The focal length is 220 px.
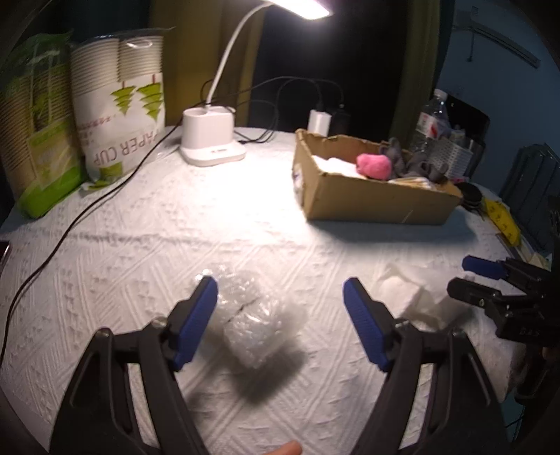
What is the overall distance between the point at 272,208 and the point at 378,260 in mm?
135

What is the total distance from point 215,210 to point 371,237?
185mm

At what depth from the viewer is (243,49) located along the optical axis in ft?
1.28

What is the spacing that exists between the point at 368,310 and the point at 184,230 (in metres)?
0.18

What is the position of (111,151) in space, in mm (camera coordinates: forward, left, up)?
(217, 231, 104)

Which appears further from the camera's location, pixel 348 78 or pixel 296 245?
pixel 348 78

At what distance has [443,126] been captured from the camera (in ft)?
1.12

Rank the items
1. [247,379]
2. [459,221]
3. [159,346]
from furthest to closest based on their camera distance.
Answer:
[459,221], [247,379], [159,346]

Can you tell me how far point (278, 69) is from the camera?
63.3cm

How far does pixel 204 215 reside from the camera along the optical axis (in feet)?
0.74

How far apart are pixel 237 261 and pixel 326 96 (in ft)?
2.68

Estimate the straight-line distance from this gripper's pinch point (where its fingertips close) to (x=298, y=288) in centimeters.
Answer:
5.4

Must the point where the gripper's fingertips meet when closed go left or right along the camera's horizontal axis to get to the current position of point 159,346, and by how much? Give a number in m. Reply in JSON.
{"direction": "left", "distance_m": 0.043}

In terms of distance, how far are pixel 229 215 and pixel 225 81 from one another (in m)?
0.43

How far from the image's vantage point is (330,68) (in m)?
0.66

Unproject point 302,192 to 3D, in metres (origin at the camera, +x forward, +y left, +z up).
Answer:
(0.257, -0.029, 0.041)

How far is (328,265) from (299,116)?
738 millimetres

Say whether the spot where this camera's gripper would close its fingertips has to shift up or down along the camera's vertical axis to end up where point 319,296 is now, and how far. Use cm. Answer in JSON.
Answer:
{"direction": "down", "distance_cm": 2.5}

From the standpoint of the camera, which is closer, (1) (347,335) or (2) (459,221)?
(1) (347,335)

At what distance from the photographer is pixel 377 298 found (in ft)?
0.58

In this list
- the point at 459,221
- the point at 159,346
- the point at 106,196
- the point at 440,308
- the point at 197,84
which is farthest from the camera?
the point at 197,84

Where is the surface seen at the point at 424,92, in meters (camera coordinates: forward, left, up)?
(0.750, -0.751, 0.690)

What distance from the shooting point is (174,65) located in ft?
1.08

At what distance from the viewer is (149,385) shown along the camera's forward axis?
0.04 meters

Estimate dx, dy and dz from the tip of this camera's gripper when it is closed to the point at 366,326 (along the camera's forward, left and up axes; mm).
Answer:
(-49, -39, -9)

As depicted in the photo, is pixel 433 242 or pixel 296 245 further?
pixel 433 242

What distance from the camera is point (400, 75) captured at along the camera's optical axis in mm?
713
